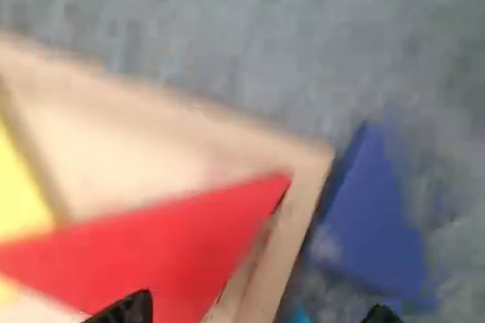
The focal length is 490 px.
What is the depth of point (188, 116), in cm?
14.9
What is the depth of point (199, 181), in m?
0.16
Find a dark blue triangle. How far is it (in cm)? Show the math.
Pixel: (365, 240)
Edge pixels: (309, 243), (404, 211)
Size in the image = √((404 - 309)² + (243 - 211)²) = 100 px
True size ≈ 3.1 cm
Distance from the camera = focal length × true size / size in the image = 490 × 3.1 / 100 = 15.2 cm
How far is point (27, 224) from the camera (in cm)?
15.3
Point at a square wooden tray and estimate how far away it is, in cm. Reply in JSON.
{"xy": [112, 142], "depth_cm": 15.5}
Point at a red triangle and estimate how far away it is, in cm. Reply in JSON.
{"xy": [179, 249], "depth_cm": 15.4}
